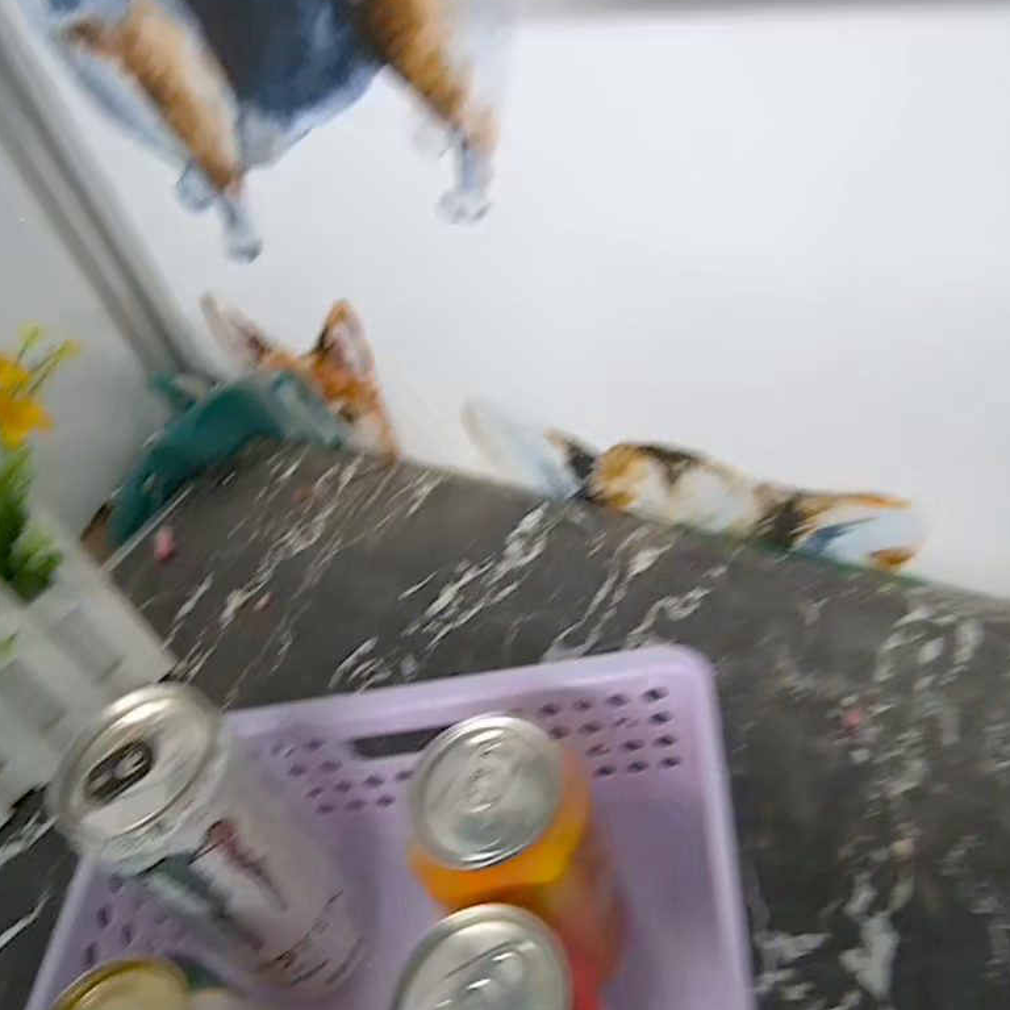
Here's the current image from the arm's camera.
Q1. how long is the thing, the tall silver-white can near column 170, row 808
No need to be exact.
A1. Around 15 cm long.

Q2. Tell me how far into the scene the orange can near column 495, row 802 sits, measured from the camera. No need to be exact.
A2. That's 30 cm.

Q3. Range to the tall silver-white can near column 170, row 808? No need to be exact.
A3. Close to 29 cm.

